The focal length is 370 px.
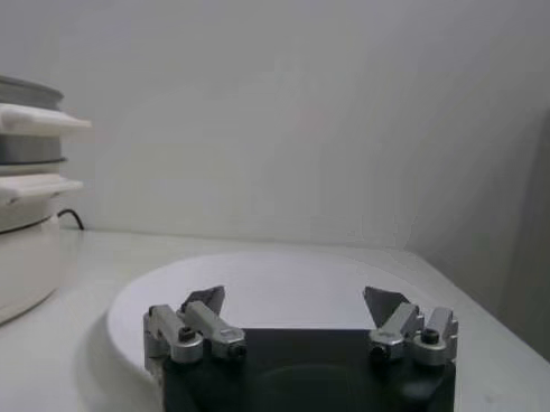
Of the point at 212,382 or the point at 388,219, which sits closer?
the point at 212,382

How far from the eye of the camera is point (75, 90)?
2.181 ft

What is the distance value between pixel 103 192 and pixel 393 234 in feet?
1.823

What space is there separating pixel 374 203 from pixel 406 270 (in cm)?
15.6

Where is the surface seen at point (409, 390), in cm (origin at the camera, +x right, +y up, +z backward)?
(4.6, -6.3, -12.3)

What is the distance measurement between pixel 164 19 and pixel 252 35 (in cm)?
15.7

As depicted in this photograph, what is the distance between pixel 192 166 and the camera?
68.3 centimetres

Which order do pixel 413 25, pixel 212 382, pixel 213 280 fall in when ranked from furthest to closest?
pixel 413 25
pixel 213 280
pixel 212 382

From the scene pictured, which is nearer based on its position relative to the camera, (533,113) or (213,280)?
(213,280)

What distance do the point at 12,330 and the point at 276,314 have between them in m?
0.245

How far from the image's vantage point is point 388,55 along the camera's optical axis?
63.8cm

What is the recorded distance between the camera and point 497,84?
64.1 centimetres

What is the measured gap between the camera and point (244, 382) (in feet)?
0.414

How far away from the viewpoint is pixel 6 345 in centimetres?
30.7

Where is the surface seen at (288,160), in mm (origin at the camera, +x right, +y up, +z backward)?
(25, 83, -676)

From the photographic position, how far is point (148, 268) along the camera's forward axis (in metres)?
0.512

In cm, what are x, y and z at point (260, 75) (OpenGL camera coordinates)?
(-2.6, 23.1, -65.1)

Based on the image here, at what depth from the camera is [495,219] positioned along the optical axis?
2.246 feet

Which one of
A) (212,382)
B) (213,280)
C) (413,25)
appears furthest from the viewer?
(413,25)

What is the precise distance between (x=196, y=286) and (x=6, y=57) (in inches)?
23.08

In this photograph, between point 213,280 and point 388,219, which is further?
point 388,219

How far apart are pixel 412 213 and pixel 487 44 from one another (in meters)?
0.320

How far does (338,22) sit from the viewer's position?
2.070 ft
